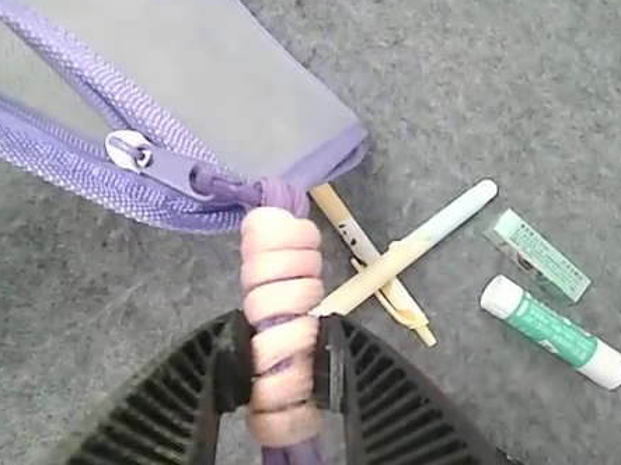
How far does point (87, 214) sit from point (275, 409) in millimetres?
212

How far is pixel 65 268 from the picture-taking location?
296mm

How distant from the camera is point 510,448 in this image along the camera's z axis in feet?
1.035

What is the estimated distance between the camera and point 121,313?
0.295 m

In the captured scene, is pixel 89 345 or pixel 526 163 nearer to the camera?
pixel 89 345

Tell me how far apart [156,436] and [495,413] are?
0.262 m

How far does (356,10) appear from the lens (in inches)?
14.64

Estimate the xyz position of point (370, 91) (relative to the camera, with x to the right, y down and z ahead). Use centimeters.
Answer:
(3.4, -8.0, 35.8)

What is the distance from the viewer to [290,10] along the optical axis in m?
0.362

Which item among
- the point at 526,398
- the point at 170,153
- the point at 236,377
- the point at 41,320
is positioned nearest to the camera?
the point at 236,377

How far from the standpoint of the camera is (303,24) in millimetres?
361

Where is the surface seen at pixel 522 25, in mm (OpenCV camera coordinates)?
(133, -130, 395)

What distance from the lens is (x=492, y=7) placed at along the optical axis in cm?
39.4

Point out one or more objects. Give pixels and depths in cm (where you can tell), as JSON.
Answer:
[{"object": "cream pen", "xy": [408, 255], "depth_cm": 32.1}, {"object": "green eraser", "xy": [541, 255], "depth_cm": 33.3}, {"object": "yellow pen", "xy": [352, 237], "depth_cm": 32.8}, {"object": "green glue stick", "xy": [555, 332], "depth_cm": 31.9}, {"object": "pink coiled pull cord", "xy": [285, 279]}, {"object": "zipper slider", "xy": [136, 151]}]

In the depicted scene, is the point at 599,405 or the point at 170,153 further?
the point at 599,405

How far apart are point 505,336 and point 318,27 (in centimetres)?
20.1

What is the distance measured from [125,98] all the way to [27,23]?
0.027m

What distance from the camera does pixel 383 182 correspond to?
34.3 centimetres
